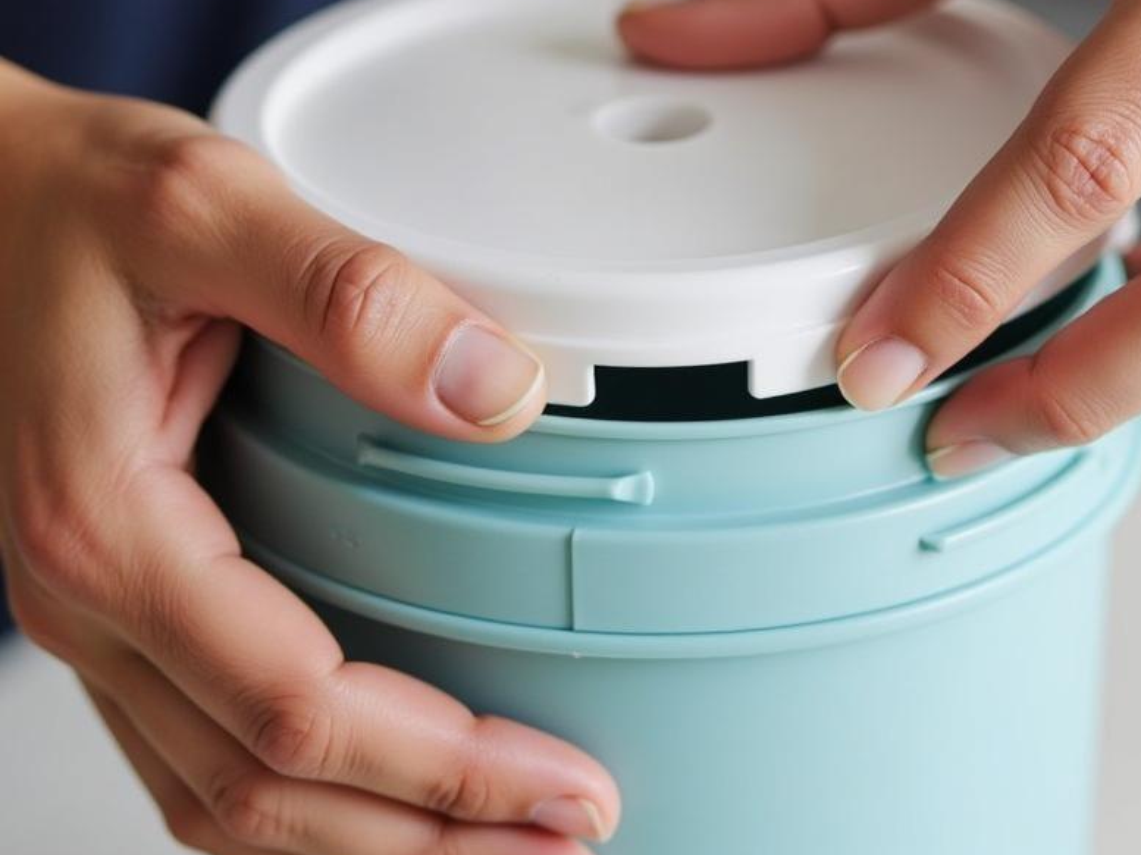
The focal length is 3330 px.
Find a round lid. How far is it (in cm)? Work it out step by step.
Location: (635, 157)
Edge pixels: (213, 115), (1099, 247)
Span in pixels = sqrt((1099 - 213)**2 + (247 - 115)**2) = 896 px
Physical span ~ 15.5 cm
Depth = focal length * physical span / span in pixels = 3330 * 15.5 / 896 = 57.6 cm
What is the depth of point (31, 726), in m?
0.729
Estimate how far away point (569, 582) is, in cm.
53.0
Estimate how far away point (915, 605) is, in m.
0.539
